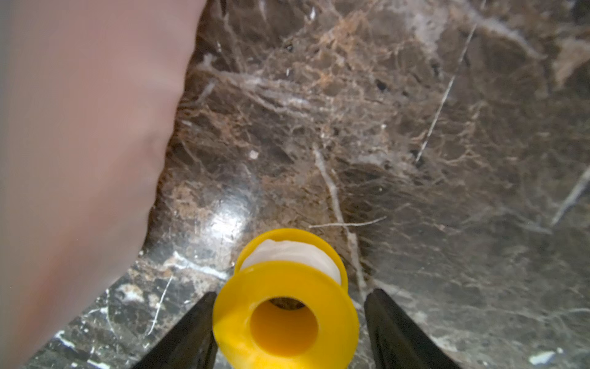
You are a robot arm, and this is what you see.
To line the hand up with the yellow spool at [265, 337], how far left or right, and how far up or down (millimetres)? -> 13mm to the left, 5mm down
